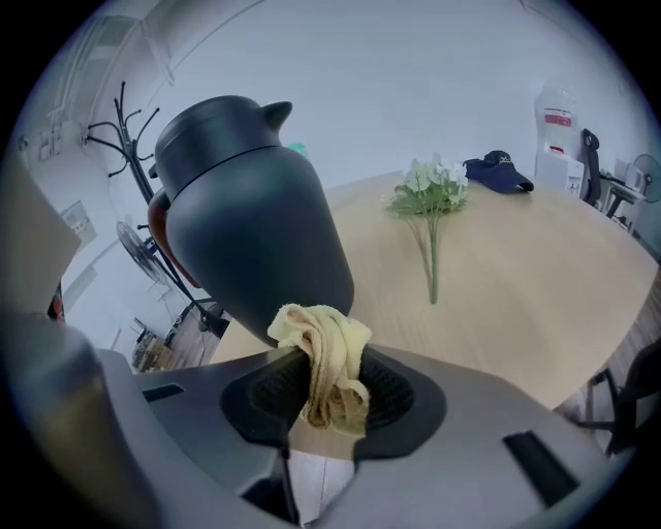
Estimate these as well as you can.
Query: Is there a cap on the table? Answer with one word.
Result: Yes
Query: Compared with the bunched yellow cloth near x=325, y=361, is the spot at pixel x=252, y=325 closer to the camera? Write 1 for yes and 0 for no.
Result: 0
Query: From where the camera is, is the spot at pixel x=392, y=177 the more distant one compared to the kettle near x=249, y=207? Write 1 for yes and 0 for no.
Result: 1
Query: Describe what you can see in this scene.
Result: A gripper is holding a folded yellow cloth in front of a round, light wooden table. On the table are a large dark jug with a spout, a bunch of white flowers with green stems, and a dark blue cap. Behind it are a pale wall, a black coat stand, and some office items.
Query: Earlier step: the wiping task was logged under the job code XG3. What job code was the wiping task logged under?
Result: The wiping task was logged under job code XG3.
